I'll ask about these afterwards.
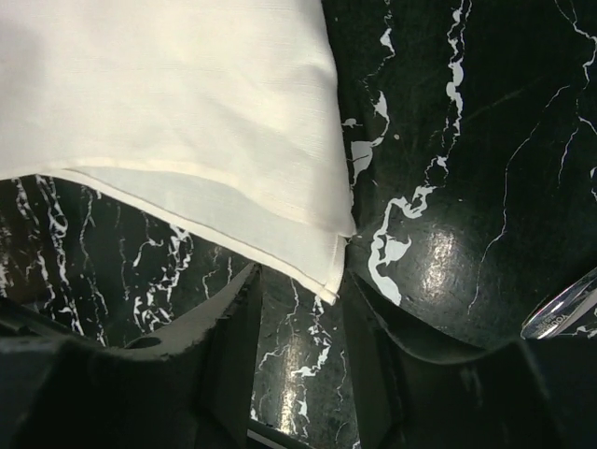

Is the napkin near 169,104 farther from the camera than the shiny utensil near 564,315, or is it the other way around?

The napkin.

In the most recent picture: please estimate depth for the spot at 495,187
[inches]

7.7 inches.

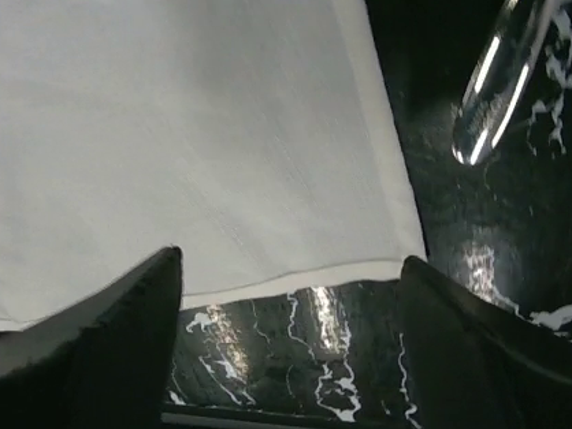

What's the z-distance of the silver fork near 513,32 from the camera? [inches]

6.0 inches.

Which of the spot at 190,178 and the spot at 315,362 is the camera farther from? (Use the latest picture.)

The spot at 315,362.

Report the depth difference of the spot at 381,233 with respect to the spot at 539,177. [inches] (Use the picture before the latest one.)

1.7 inches.

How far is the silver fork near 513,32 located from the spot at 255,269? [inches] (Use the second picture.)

5.7 inches.

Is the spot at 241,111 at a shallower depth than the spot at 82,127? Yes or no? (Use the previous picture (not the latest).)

Yes.

